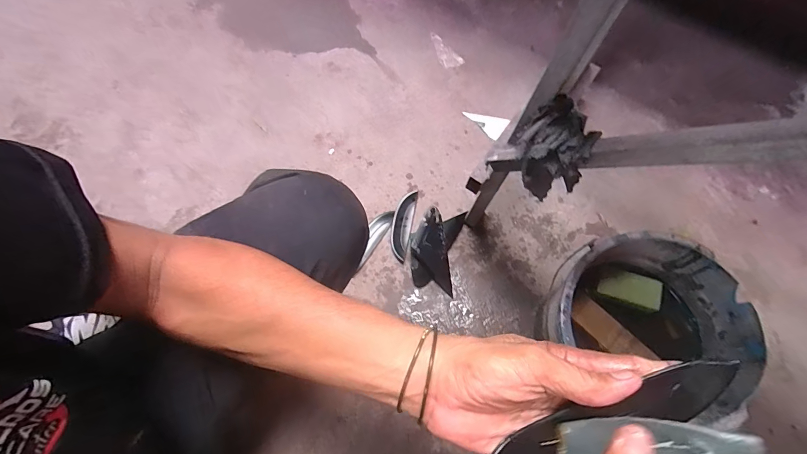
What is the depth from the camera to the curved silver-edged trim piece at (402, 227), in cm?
76.7
